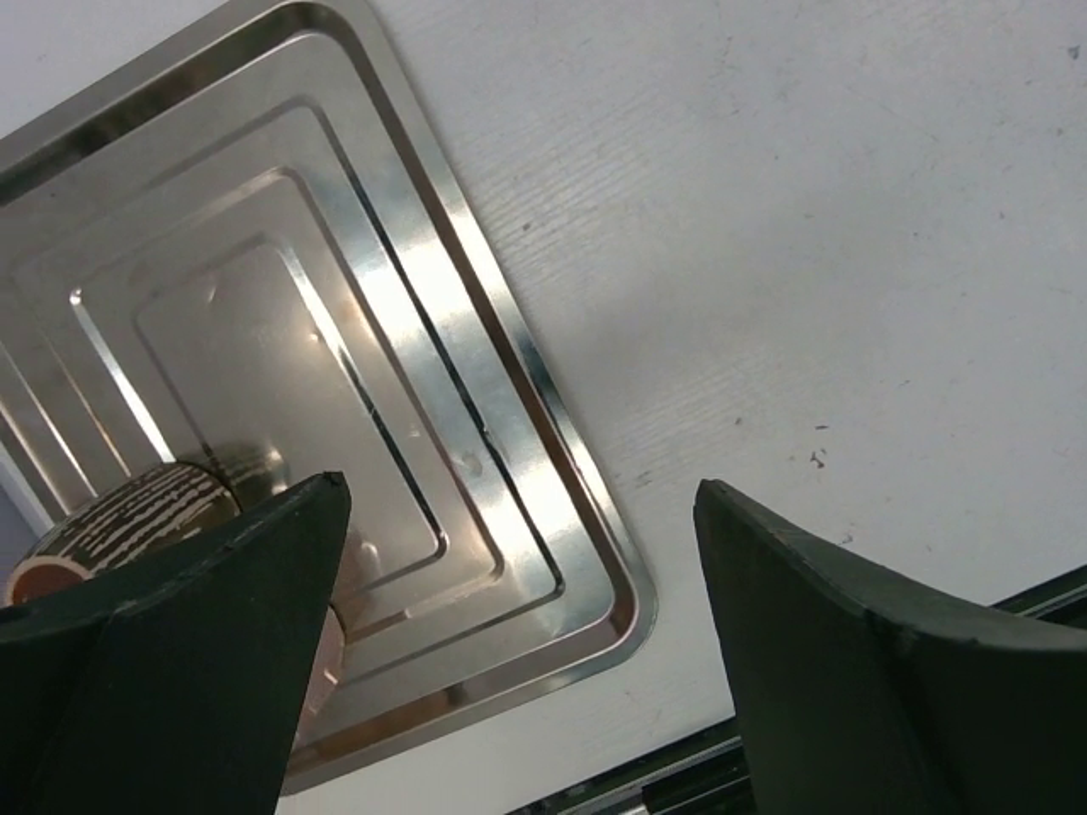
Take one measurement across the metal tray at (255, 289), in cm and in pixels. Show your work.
Physical span ≈ 35.2 cm
Edge pixels: (109, 79), (430, 738)
Apparent span = √((430 - 109)² + (738 - 79)²) = 733 px
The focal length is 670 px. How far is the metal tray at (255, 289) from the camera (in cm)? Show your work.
Distance from the camera = focal length × physical span / apparent span = 670 × 35.2 / 733 = 32.2 cm
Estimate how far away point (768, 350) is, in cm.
30.8
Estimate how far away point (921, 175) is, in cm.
28.9
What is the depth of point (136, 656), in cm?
7.5
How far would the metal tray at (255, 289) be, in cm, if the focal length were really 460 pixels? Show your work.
Distance from the camera = focal length × physical span / apparent span = 460 × 35.2 / 733 = 22.1 cm
